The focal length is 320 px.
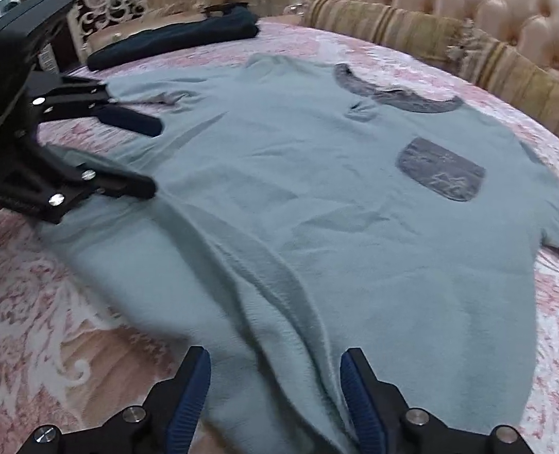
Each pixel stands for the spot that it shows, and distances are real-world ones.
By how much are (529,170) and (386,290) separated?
0.22 meters

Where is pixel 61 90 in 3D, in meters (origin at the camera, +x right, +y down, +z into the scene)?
(-0.164, -0.113, 0.186)

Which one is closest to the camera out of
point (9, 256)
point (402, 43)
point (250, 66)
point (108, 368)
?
point (108, 368)

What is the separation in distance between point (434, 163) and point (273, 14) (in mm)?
1440

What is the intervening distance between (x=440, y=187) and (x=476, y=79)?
560mm

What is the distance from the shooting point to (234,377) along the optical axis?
131mm

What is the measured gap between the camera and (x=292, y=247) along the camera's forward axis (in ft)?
0.60

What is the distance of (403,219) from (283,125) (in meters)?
0.14

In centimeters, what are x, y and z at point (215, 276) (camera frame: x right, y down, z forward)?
(-3.5, 2.6, 16.8)

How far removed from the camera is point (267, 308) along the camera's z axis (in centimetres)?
14.9

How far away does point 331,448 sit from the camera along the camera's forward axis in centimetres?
10.2

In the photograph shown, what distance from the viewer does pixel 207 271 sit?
0.17 m

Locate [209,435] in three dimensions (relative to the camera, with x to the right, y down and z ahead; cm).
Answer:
(-3.1, 9.0, 11.5)

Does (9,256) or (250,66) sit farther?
(250,66)

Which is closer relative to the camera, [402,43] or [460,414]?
[460,414]

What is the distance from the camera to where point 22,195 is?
0.13 meters

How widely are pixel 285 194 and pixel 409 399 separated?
14.6 cm

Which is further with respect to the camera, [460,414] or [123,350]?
[123,350]

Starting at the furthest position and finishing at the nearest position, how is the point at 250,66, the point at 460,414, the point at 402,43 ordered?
1. the point at 402,43
2. the point at 250,66
3. the point at 460,414

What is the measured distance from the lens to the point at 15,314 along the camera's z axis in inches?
6.33

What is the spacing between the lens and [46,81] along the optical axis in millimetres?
178

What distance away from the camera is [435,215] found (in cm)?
19.6

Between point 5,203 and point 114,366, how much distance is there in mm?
113
